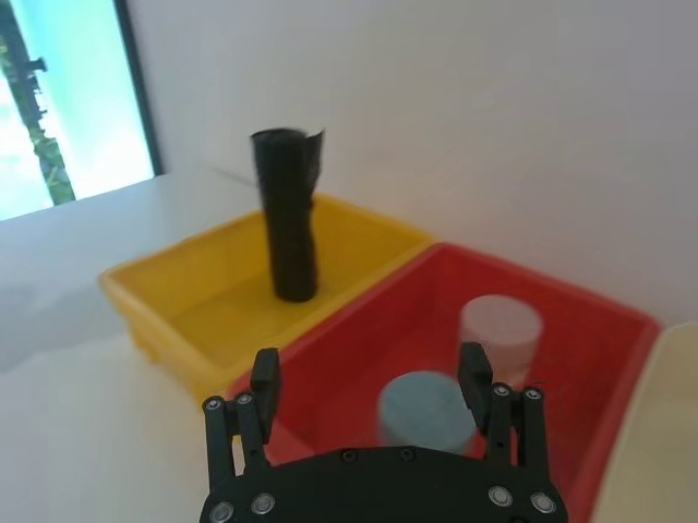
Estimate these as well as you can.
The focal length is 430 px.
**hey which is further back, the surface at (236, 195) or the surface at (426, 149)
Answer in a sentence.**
That's the surface at (236, 195).

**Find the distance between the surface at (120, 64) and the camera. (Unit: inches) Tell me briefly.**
32.2 inches from the camera.

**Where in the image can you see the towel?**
I don't see the towel anywhere in the frame.

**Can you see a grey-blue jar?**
Yes.

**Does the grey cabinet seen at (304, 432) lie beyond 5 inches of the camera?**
The camera can't see the grey cabinet from here.

